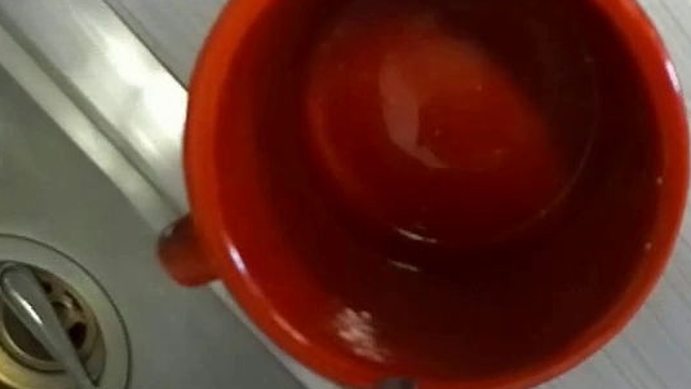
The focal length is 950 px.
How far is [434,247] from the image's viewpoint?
0.248 m

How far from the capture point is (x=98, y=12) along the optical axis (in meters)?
0.257

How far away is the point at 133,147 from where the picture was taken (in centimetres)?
26.4

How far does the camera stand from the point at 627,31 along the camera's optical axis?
15.8 centimetres

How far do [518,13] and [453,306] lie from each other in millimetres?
75

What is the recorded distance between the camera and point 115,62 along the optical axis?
260 mm

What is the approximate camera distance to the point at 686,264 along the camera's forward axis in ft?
0.787

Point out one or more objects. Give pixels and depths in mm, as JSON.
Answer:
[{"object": "red cup", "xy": [439, 147], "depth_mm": 248}]

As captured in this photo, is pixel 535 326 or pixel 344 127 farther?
pixel 344 127

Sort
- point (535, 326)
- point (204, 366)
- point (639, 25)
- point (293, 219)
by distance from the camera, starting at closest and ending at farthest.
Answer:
point (639, 25) < point (535, 326) < point (293, 219) < point (204, 366)

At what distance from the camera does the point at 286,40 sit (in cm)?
20.7

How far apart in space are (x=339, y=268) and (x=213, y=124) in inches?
2.21

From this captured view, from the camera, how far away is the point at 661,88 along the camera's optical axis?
157mm

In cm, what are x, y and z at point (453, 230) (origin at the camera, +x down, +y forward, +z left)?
(0.9, 24.8, -2.9)

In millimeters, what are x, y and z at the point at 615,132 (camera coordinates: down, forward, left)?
(-14, 208, -60)

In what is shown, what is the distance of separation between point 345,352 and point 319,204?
0.064 metres

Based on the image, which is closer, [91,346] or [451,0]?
[451,0]
